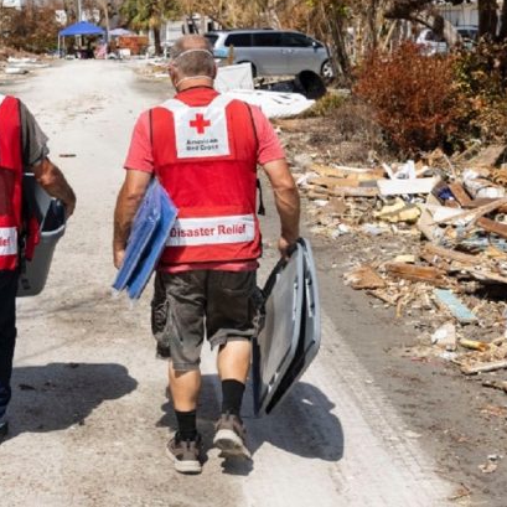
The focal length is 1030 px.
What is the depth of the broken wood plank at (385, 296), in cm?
761.3
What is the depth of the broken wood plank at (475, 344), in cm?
640.6
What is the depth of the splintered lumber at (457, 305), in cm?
712.5
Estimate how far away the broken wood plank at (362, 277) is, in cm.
806.2
